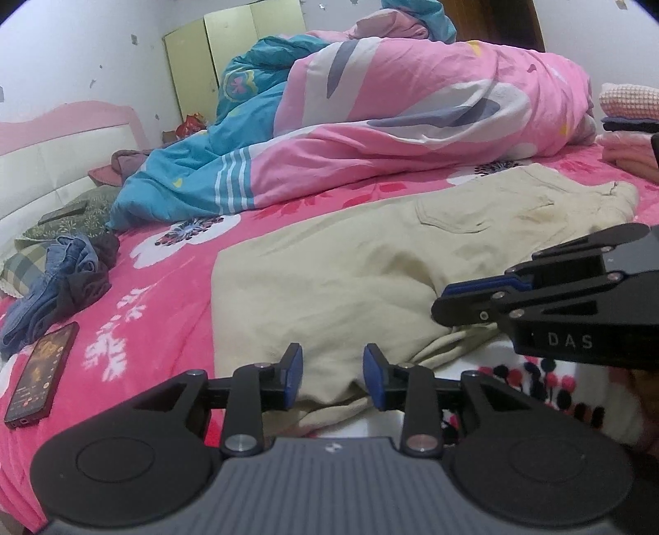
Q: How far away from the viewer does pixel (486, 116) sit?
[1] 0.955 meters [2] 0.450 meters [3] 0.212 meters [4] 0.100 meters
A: [2]
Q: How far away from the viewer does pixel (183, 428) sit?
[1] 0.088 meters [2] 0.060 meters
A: [2]
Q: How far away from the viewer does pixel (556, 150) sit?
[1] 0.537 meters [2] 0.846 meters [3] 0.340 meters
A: [1]
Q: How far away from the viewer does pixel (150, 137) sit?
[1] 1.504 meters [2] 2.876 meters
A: [1]
